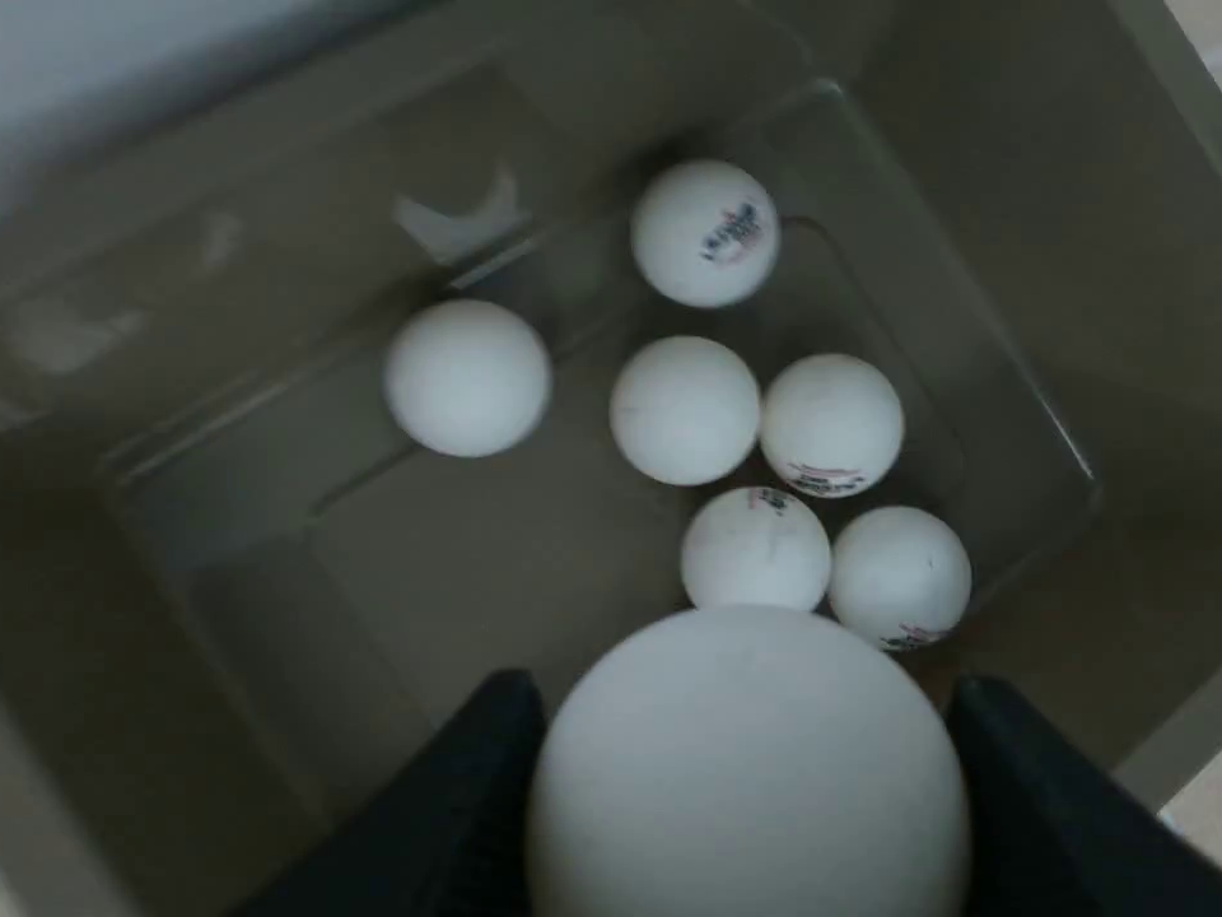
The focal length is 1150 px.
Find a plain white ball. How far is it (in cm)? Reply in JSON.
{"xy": [746, 791], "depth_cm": 8.9}
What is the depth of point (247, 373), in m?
0.294
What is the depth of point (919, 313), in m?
0.361
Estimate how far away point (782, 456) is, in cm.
31.4
